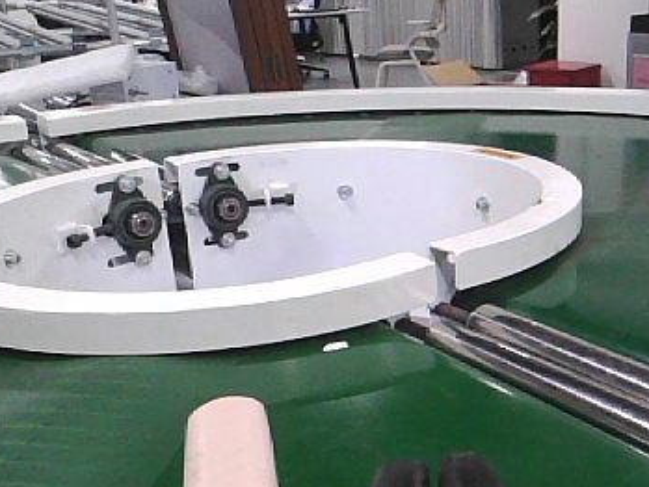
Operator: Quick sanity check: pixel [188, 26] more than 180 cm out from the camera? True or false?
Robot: True
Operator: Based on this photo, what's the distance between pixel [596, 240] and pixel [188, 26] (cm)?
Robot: 170.8
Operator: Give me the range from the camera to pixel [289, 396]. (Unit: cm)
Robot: 57.8
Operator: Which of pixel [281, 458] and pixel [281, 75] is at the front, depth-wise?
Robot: pixel [281, 458]
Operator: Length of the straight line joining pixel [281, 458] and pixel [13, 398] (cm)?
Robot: 20.2
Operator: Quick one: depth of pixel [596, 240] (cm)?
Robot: 85.5
